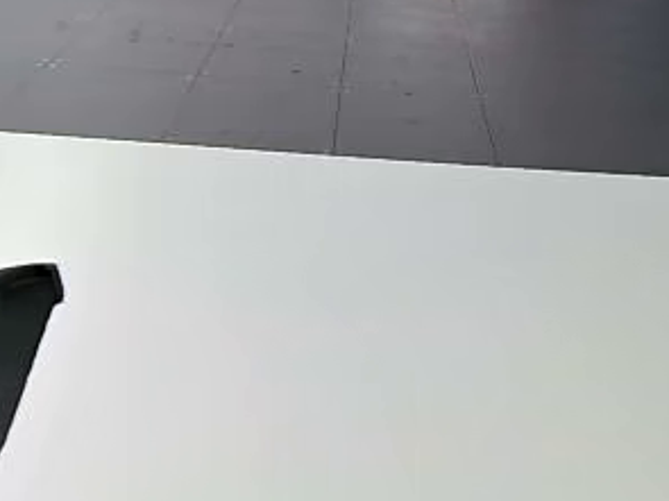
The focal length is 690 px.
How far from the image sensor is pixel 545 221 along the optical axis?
1.394ft

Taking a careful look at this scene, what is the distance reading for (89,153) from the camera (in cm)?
46.8

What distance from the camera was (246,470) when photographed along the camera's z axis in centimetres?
27.8

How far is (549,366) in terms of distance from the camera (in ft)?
1.070

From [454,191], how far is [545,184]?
67 mm

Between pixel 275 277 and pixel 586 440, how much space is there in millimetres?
177

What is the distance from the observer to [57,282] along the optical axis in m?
0.104

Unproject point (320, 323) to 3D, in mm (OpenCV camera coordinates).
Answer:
(-6, 36, 347)

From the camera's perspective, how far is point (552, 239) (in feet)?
1.351

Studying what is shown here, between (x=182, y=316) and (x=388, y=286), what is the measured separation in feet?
0.351

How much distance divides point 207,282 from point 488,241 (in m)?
0.165

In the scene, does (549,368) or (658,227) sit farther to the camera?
(658,227)

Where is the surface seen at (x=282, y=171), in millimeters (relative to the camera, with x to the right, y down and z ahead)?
(-34, -53, 460)

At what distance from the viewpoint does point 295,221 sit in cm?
41.5

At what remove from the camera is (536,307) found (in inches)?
14.22

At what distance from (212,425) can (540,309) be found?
17.8cm

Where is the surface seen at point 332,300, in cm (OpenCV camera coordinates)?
(-0.1, 2.6, 36.0)

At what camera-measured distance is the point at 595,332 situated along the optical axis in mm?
346

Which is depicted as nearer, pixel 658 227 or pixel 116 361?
pixel 116 361

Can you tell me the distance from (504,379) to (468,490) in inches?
2.54
